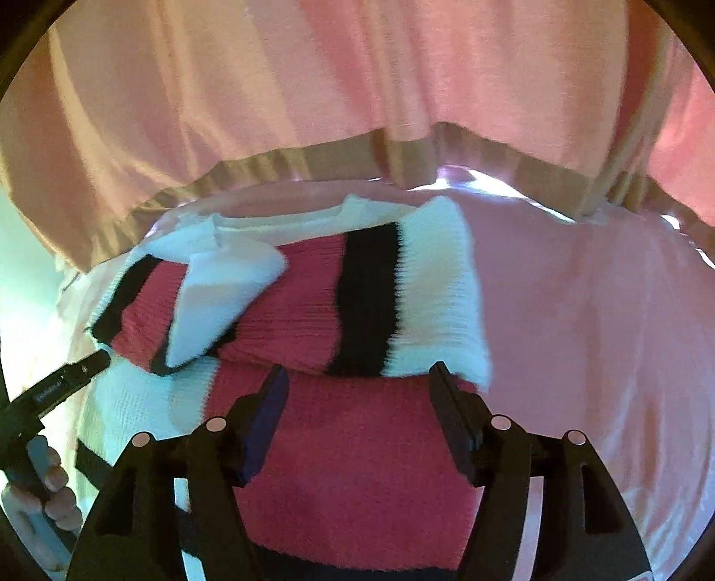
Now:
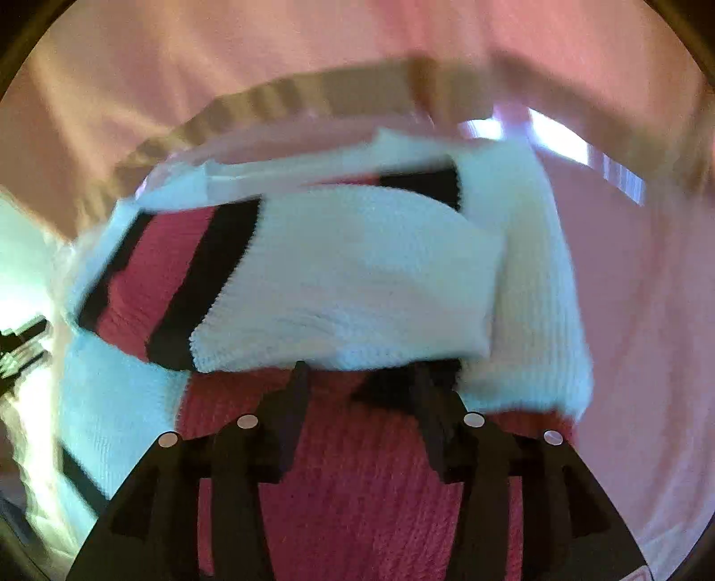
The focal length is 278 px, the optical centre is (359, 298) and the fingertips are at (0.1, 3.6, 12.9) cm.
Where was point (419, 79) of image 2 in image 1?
[380, 149]
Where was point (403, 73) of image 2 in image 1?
[368, 146]
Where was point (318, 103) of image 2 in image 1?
[301, 169]
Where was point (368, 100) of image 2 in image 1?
[340, 168]
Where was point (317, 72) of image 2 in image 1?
[302, 145]
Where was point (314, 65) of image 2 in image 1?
[299, 140]
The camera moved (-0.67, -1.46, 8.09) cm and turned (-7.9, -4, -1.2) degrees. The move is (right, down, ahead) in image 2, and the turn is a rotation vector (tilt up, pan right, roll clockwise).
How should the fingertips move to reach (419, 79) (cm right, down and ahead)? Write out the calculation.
In image 1: (380, 149)
Lens distortion: too large to triangulate
Estimated depth ≈ 19.9 cm
Right of the camera ≈ 5.7 cm
Down from the camera ≈ -21.0 cm
Offset = (right, down, depth) − fingertips = (5.7, -21.0, 19.9) − (0.1, 3.6, 12.9) = (5.6, -24.6, 7.0) cm
Between the fingers? no
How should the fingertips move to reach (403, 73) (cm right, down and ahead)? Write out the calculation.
In image 1: (368, 146)
Lens distortion: too large to triangulate
Estimated depth ≈ 19.6 cm
Right of the camera ≈ 4.1 cm
Down from the camera ≈ -21.4 cm
Offset = (right, down, depth) − fingertips = (4.1, -21.4, 19.6) − (0.1, 3.6, 12.9) = (4.0, -25.0, 6.7) cm
Between the fingers? no
